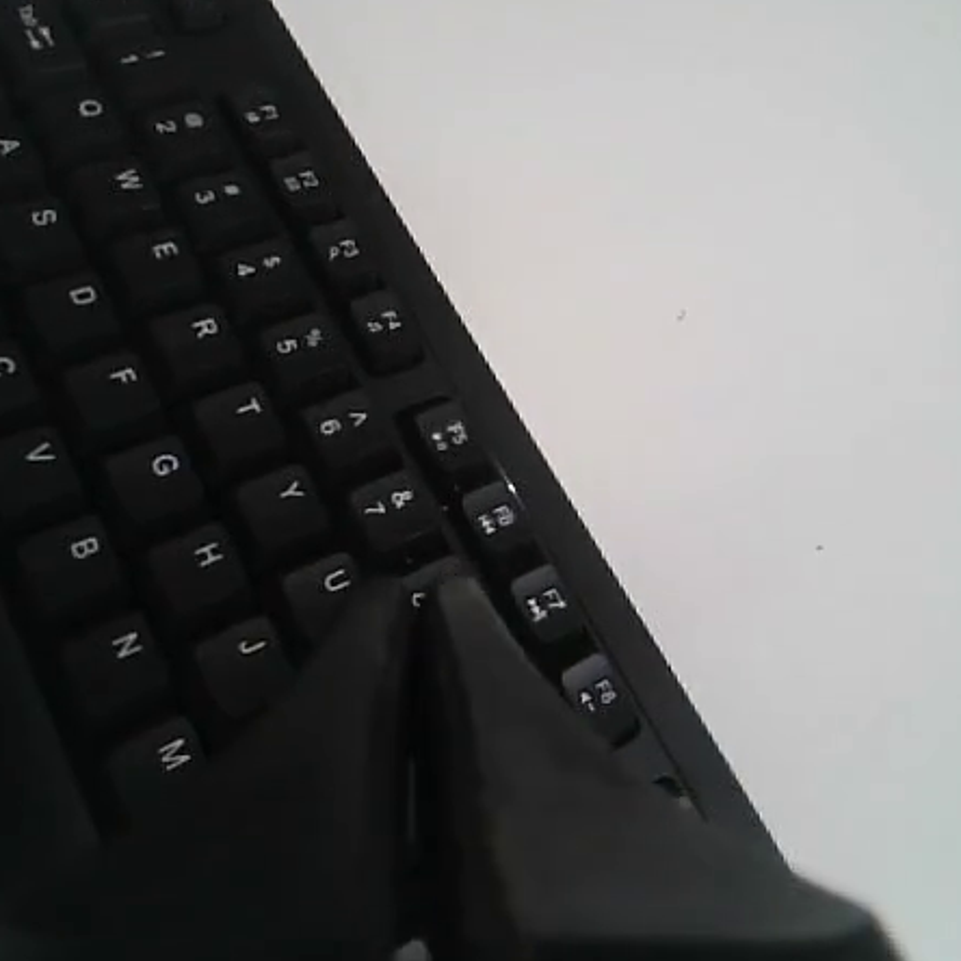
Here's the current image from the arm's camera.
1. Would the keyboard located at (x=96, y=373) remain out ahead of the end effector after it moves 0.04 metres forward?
Yes
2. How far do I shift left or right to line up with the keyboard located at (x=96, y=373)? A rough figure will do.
Probably 0.06 metres to the left.
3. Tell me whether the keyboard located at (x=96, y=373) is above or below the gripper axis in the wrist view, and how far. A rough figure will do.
Estimate: 0.01 metres up.
